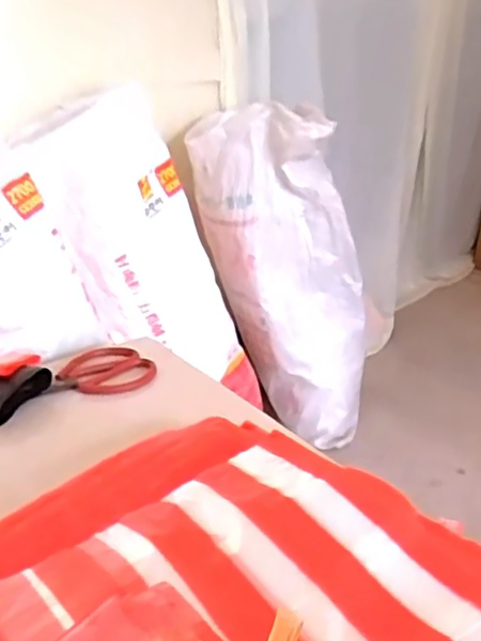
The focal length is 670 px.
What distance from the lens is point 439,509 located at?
1.311 m

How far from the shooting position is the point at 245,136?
123.2 cm

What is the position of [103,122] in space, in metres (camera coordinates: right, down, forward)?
(-0.201, -0.285, 1.069)

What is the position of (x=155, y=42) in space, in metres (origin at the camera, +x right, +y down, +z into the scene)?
(-0.177, -0.585, 1.569)

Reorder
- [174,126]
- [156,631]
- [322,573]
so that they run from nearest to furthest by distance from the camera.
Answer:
[156,631] → [322,573] → [174,126]

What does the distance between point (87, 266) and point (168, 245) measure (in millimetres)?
149

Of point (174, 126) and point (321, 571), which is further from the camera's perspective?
point (174, 126)

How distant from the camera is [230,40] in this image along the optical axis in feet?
4.904

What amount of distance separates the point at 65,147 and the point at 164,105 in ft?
1.854

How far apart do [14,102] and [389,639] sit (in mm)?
1586

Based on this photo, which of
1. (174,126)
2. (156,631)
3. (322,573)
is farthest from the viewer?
(174,126)

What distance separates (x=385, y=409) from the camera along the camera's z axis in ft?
5.109

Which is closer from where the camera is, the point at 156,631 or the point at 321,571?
the point at 156,631

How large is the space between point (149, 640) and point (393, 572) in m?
0.206

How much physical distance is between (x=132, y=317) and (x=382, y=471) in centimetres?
62.5

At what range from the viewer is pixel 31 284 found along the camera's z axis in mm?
971

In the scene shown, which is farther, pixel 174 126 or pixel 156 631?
pixel 174 126

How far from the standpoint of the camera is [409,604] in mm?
469

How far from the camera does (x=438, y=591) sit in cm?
47.8

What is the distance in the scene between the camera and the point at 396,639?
1.464ft

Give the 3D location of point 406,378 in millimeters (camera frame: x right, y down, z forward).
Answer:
(449, 165, 1766)

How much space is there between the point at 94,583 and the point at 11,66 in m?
1.472

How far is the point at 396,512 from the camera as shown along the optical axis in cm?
56.4
